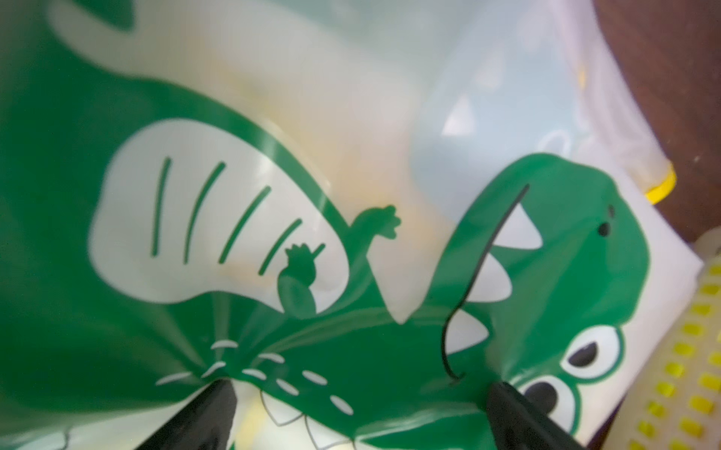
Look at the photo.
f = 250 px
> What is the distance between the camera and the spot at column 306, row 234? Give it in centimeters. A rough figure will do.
Approx. 10 cm
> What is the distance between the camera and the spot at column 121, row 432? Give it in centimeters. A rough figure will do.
Approx. 9 cm
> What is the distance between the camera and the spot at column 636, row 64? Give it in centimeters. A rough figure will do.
Approx. 12 cm
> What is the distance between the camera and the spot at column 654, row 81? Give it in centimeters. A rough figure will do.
Approx. 12 cm
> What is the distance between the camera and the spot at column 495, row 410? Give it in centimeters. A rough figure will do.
Approx. 8 cm
